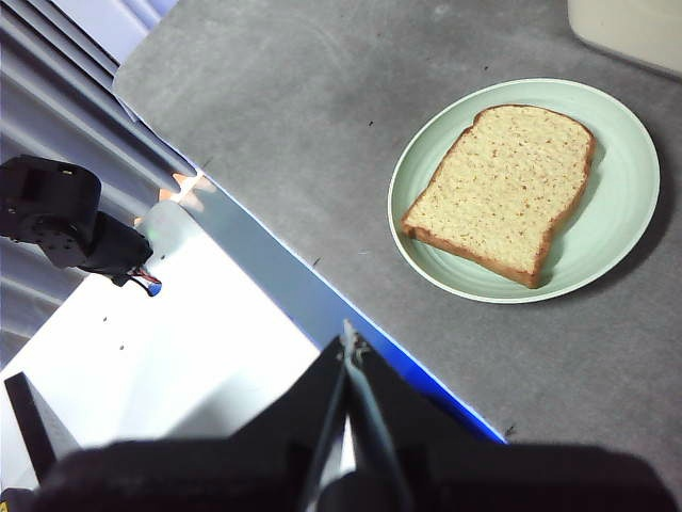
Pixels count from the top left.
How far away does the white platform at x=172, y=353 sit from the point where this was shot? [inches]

18.2 in

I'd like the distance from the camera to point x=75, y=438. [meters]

0.474 m

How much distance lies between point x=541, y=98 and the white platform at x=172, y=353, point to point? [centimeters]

40.3 cm

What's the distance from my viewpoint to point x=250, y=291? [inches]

18.3 in

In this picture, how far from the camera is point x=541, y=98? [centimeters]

39.9 cm

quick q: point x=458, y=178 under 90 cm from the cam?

yes

